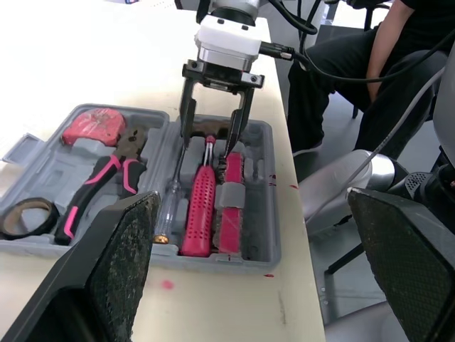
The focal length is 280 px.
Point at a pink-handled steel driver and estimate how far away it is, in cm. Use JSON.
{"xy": [196, 241], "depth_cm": 22.8}
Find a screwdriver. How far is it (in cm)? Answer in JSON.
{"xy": [163, 229], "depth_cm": 24.3}
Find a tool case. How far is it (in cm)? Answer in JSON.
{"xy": [57, 169], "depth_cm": 29.0}
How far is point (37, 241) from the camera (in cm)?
23.1
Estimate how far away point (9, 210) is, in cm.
24.6
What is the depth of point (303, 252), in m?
0.249
